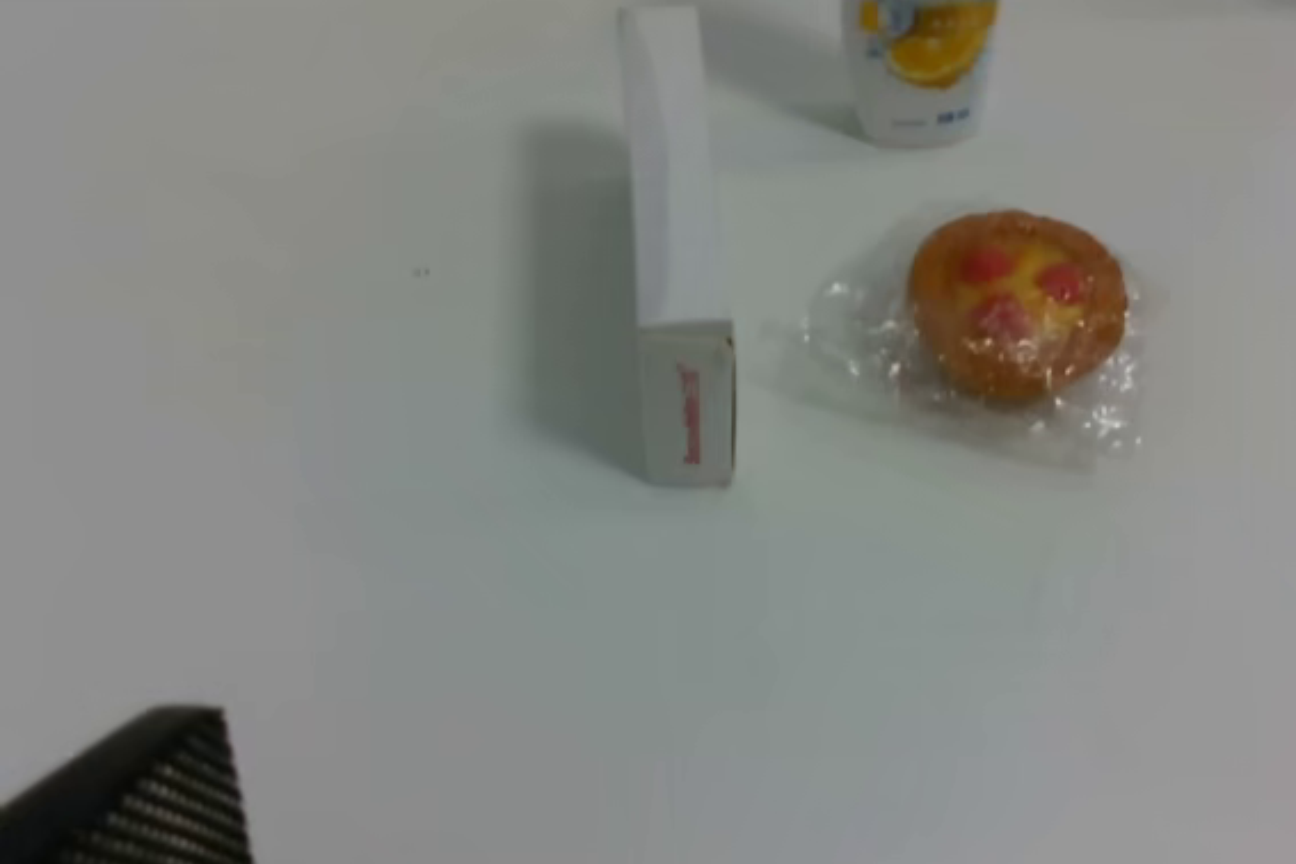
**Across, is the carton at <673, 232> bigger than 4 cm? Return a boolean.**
False

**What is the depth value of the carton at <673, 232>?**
0.415 m, roughly.

